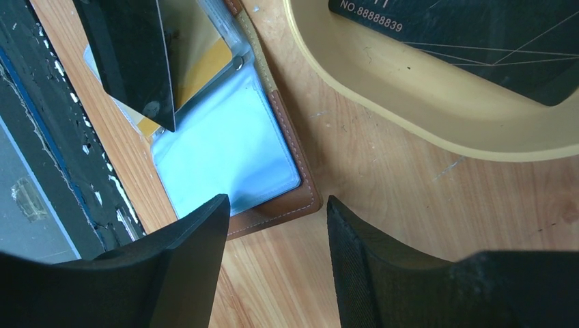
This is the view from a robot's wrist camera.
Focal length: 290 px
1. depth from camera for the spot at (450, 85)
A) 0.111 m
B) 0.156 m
A
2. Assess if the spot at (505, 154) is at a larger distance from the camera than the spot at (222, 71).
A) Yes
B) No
B
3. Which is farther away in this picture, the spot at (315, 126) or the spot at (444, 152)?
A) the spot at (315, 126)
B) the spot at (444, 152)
A
